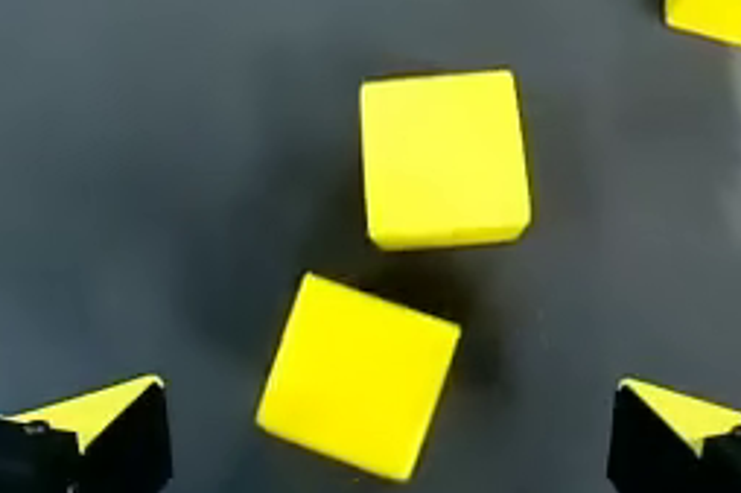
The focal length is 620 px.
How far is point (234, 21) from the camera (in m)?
0.157
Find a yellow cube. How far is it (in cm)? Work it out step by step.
Pixel: (363, 363)
Edges: (279, 351), (433, 406)
Apparent span = sqrt((433 - 279)^2 + (406 - 351)^2) = 164 px
True span: about 2.9 cm
Depth = focal length * true span / apparent span = 620 * 2.9 / 164 = 11.0 cm
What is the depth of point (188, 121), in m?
0.151
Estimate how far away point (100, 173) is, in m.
0.150
